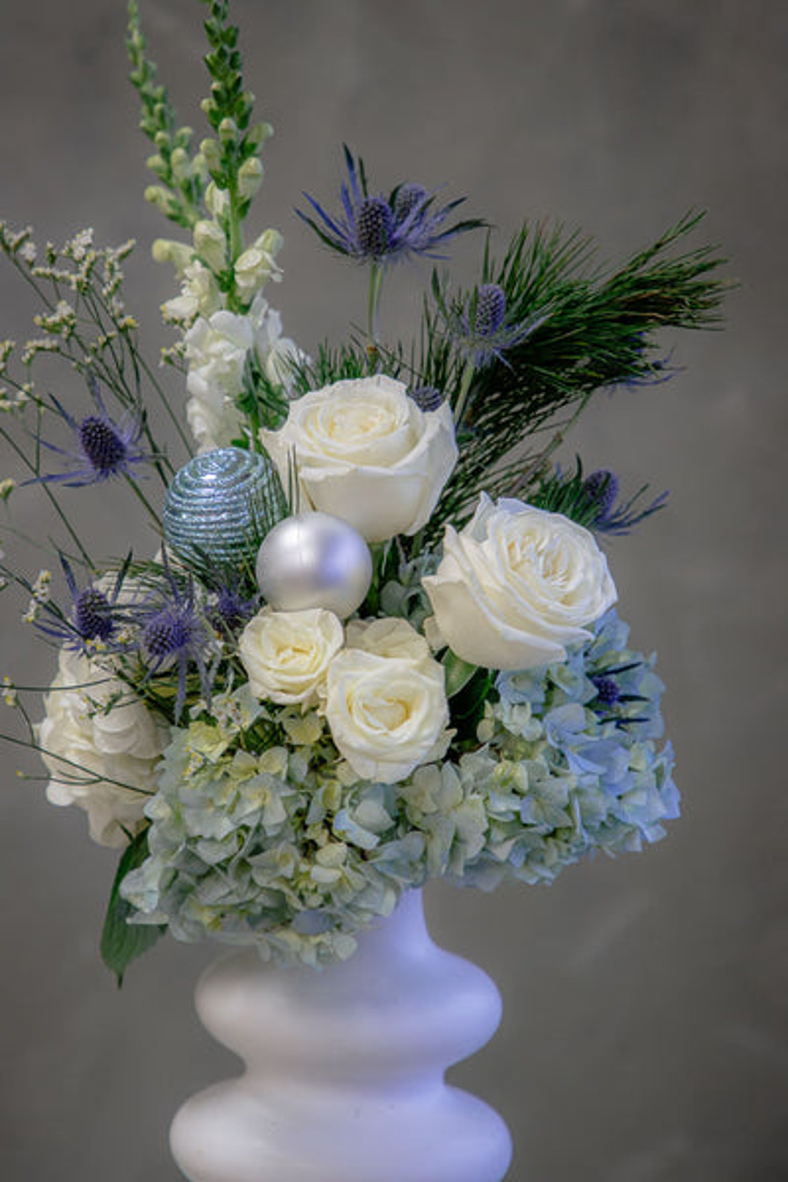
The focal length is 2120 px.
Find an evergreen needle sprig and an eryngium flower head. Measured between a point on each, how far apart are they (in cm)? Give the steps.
Evergreen needle sprig: pixel (564, 343), depth ≈ 98.4 cm
Eryngium flower head: pixel (385, 221), depth ≈ 95.7 cm
Gap in the image plane ≈ 9.8 cm
Depth gap = 98.4 − 95.7 = 2.7 cm
Straight-line distance = √(gap in the image plane² + depth gap²) = √(9.8² + 2.7²) = 10.2 cm
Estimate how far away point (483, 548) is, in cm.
87.8
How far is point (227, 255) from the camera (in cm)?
99.0
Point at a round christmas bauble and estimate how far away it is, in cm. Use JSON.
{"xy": [221, 511], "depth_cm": 92.3}
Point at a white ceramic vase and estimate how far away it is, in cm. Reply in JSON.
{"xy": [345, 1068], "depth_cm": 92.8}
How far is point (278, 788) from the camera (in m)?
0.876
